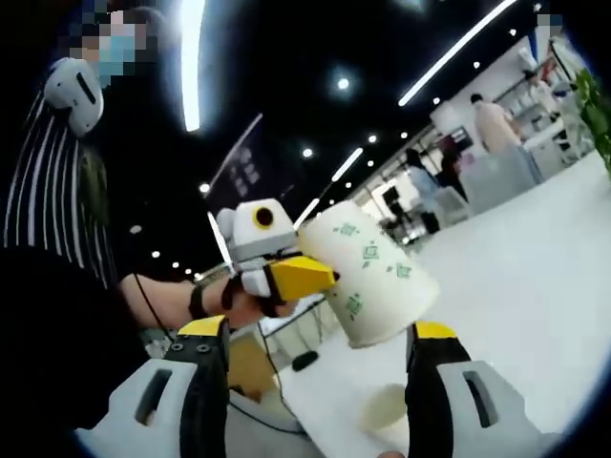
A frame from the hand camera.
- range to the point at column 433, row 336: 8.0 cm
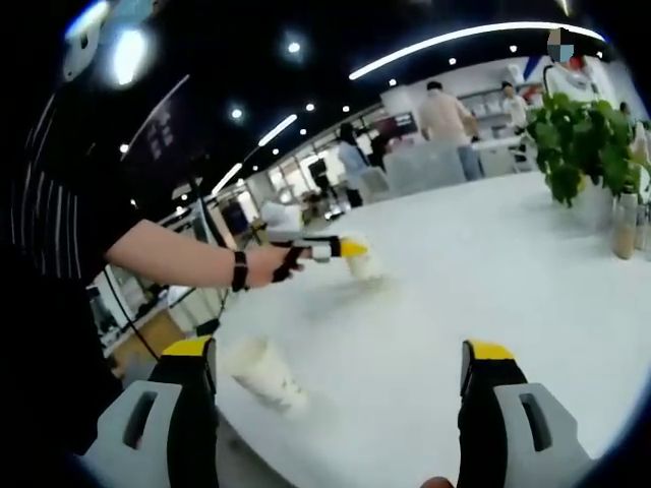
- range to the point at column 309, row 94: 348.4 cm
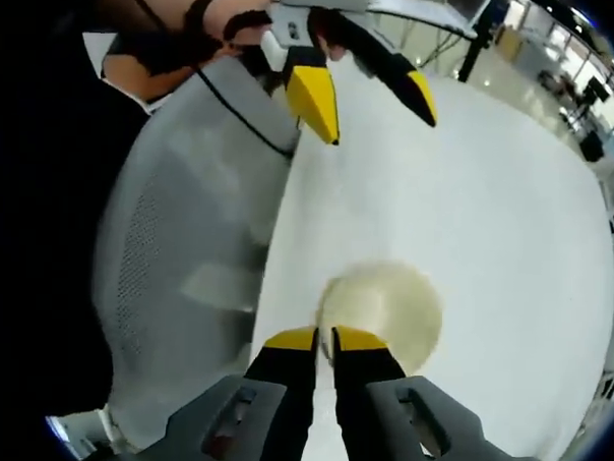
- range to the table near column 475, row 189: 24.7 cm
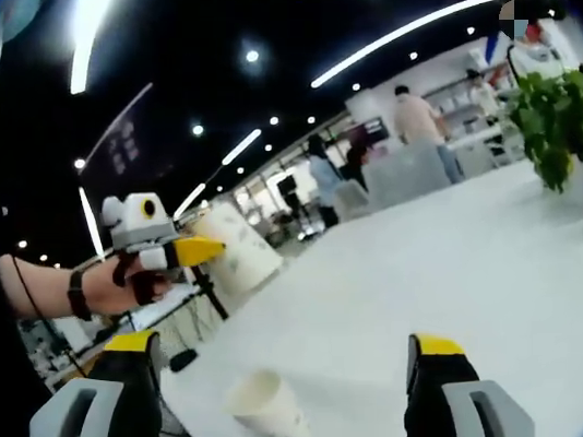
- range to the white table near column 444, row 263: 41.5 cm
